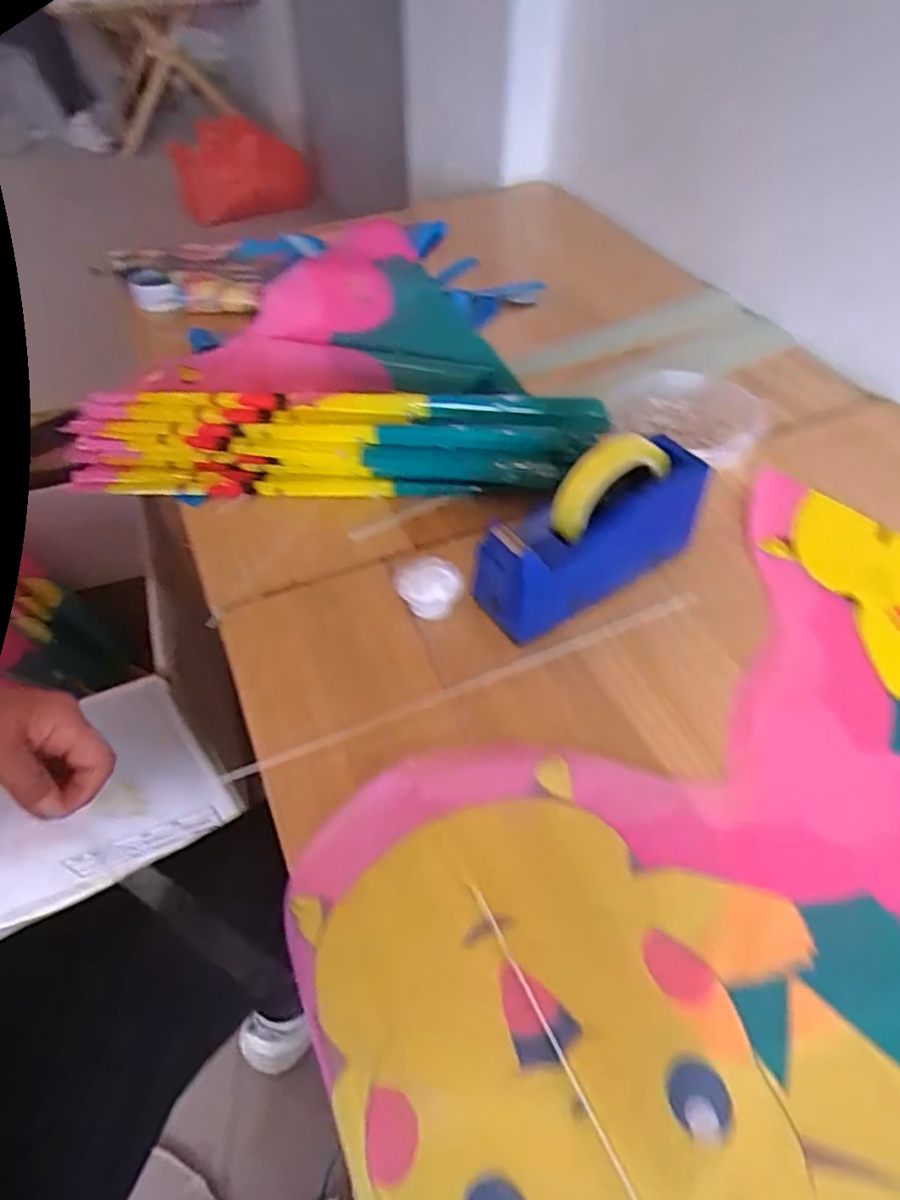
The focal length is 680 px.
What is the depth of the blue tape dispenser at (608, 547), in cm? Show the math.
Edges: (476, 604), (710, 471)
True size ≈ 22.2 cm
Size in the image = √((710 - 476)² + (604 - 471)²) = 269 px
Depth = focal length × true size / size in the image = 680 × 22.2 / 269 = 56.1 cm
